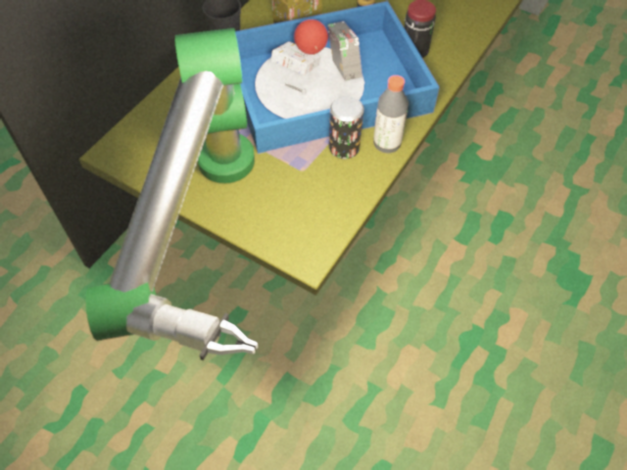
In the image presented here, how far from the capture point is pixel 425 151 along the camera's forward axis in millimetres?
2163

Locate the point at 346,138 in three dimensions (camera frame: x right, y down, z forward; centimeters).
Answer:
(6.6, -19.3, 128.6)

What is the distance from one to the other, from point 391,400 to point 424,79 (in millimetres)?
826

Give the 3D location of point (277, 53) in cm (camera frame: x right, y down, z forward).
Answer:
(-7.9, -40.2, 142.4)

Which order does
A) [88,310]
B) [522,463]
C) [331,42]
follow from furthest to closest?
[522,463]
[331,42]
[88,310]

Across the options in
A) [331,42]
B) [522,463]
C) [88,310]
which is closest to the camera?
[88,310]

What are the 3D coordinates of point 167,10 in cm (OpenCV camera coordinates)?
(-38.2, -58.7, 167.9)

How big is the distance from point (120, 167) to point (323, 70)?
1.666 feet

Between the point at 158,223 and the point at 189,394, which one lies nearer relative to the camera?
the point at 158,223

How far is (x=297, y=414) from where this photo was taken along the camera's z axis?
166.5 centimetres

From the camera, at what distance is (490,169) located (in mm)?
2120

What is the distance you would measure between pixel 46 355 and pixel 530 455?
1297mm

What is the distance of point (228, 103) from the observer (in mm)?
1153

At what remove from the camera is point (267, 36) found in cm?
147.8

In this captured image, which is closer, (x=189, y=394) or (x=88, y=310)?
(x=88, y=310)

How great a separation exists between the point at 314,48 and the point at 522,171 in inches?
39.44

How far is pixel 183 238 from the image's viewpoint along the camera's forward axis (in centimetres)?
196.6

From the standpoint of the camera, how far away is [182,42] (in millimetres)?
1033

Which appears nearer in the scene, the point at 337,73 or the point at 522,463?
the point at 337,73

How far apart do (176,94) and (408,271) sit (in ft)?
3.437

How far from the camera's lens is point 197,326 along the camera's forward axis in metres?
0.988

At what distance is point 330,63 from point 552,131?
3.504 feet

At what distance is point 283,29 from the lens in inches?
58.12
